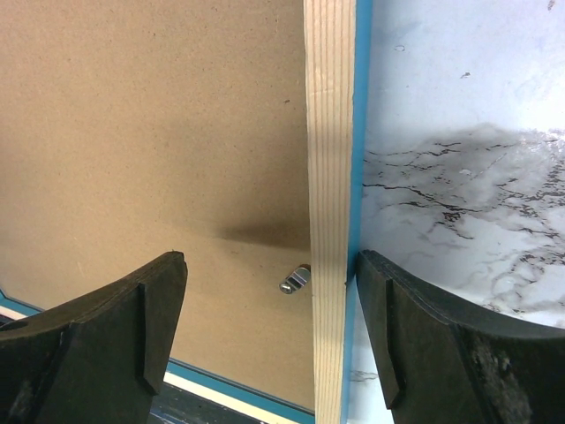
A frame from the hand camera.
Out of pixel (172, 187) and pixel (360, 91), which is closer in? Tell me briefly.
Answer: Pixel (360, 91), it seems.
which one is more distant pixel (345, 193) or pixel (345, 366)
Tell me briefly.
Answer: Pixel (345, 366).
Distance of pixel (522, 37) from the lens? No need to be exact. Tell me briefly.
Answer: Approximately 0.09 m.
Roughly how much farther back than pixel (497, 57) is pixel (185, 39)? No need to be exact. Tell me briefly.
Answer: Estimated 0.03 m.
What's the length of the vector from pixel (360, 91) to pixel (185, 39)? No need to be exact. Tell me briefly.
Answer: roughly 0.07 m
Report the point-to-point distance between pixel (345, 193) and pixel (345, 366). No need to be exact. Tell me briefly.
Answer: About 0.10 m apart.
